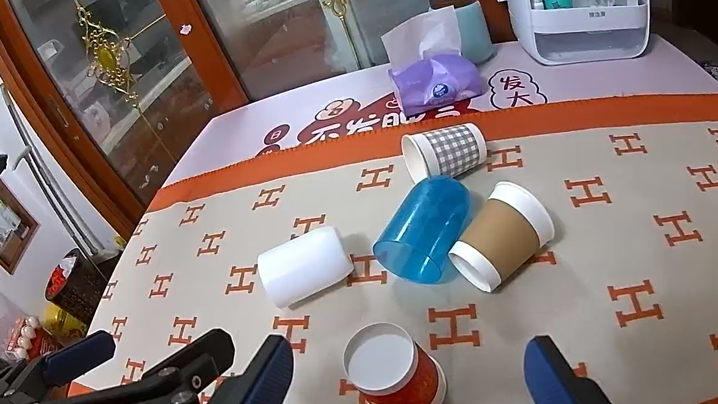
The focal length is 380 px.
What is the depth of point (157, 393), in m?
0.098
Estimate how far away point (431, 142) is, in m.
0.417
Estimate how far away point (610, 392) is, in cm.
25.8
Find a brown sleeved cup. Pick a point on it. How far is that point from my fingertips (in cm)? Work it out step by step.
Where the fingertips would meet: at (411, 343), depth ≈ 12.9 cm
Brown sleeved cup: at (511, 228), depth ≈ 32.1 cm
Ahead = object depth − fingertip depth = 32.1 − 12.9 = 19.2 cm
Right of the fingertips ≈ 8.9 cm
Down from the fingertips ≈ -4.6 cm
Total distance = √(ahead² + right² + down²) = √(19.2² + 8.9² + (-4.6)²) = 21.7 cm
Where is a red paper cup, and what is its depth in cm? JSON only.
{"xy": [401, 384], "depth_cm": 24.3}
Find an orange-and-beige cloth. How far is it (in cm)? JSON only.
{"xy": [695, 278], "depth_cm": 29.1}
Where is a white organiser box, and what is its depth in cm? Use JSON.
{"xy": [585, 31], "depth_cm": 52.0}
